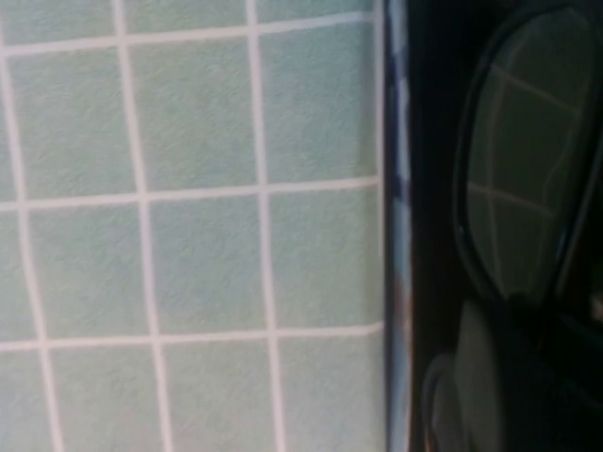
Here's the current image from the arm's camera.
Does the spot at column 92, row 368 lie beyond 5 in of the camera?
yes

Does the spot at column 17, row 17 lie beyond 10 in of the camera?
no

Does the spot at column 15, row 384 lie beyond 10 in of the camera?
no

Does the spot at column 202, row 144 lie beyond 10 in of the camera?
no

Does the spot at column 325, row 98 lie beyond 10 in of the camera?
no

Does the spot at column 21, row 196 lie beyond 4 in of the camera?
yes

